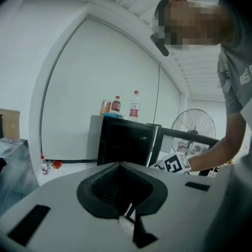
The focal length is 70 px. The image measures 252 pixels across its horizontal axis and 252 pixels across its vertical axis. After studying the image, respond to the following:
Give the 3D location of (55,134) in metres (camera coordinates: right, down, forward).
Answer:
(-0.708, 0.089, 0.568)

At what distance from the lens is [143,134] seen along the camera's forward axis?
0.495 m

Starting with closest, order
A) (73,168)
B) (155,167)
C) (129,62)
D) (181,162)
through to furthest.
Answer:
(181,162), (155,167), (73,168), (129,62)

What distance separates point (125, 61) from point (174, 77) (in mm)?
1776

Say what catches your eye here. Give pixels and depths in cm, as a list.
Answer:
- fridge (124, 143): 45.7 cm

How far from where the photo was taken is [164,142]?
0.432 m

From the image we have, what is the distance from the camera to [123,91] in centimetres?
95.2

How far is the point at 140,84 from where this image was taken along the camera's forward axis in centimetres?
111.8

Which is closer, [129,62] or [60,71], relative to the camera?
[60,71]

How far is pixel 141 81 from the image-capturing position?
1.125 metres

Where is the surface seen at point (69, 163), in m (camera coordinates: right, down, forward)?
(-0.706, 0.479, 0.723)

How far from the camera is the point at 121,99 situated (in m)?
0.949

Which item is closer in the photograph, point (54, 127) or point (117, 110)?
point (117, 110)

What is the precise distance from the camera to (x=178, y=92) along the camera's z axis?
233.2 cm

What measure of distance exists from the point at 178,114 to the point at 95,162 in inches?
120.06

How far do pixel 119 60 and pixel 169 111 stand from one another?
5.759ft

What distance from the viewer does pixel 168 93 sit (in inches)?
69.56

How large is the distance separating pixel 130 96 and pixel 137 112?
2.076 feet
